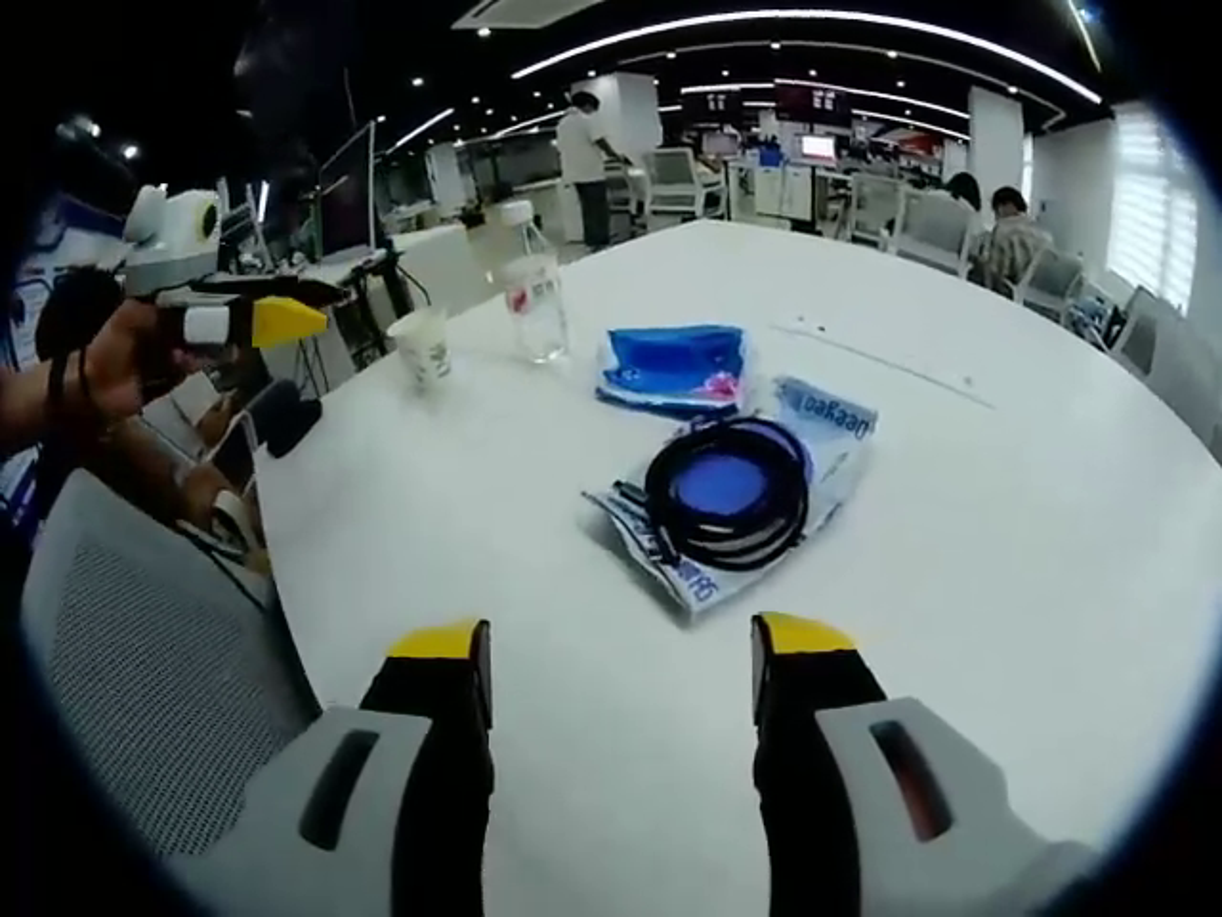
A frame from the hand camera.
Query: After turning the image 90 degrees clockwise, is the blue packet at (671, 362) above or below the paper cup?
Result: Below.
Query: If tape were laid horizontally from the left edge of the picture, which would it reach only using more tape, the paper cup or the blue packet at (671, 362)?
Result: The blue packet.
